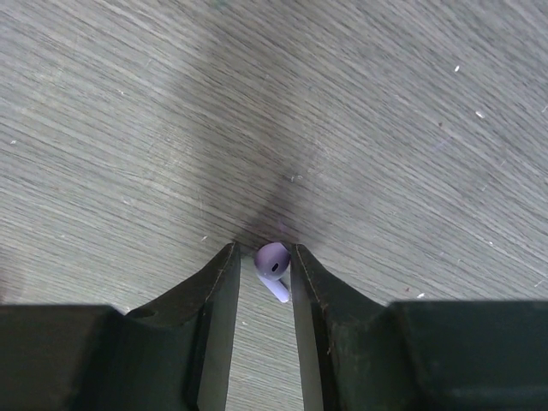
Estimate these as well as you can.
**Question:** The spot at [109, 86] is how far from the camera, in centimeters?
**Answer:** 11.7

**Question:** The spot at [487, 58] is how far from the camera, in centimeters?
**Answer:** 12.2

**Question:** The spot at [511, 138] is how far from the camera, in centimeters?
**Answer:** 13.7

